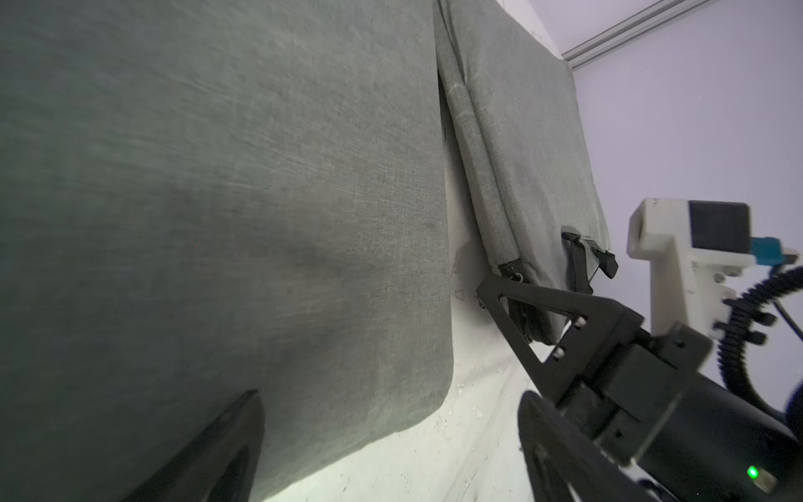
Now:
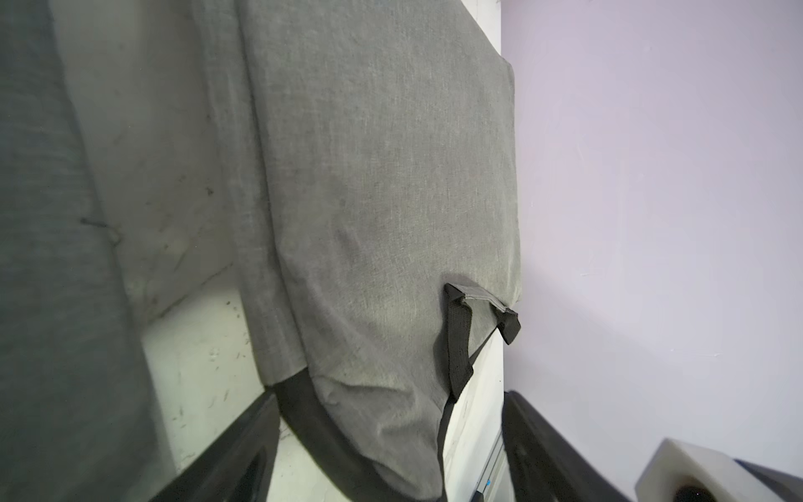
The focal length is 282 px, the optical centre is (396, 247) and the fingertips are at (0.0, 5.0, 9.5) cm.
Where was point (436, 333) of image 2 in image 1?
[565, 267]
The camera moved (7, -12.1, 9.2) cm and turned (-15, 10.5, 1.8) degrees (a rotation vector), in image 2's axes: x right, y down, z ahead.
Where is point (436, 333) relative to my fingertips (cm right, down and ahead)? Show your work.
Same point in image 1: (565, 267)
Lens distortion: small
With the camera's turn undone = (565, 267) rotated by (15, -10.5, -1.8) degrees = (502, 190)
Parallax in y = 190 − 333 = -143 px
Pixels from centre = 190 − 247 = -57 px
Depth = (focal length × move down − pixels from centre × move ahead) ÷ parallax = (282 × (-12.1) − (-57) × 9.2) ÷ (-143) = (-3412.2 − (-524.4)) ÷ (-143) = -2887.8 ÷ (-143) = 20.2 cm
Right of the camera ≈ 2.8 cm
Down from the camera ≈ 5.8 cm
Offset = (right, down, depth) − fingertips = (2.8, 5.8, 20.2) − (0.0, 5.0, 9.5) = (2.8, 0.8, 10.7) cm
Would the fingertips close on that exact spot? no
